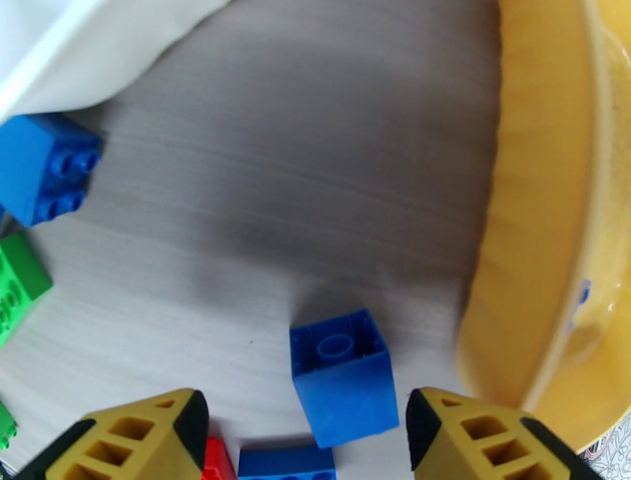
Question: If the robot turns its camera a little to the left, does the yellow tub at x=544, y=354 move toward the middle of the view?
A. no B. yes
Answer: A

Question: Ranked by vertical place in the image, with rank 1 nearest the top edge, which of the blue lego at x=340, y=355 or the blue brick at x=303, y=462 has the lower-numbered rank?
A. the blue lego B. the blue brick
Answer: A

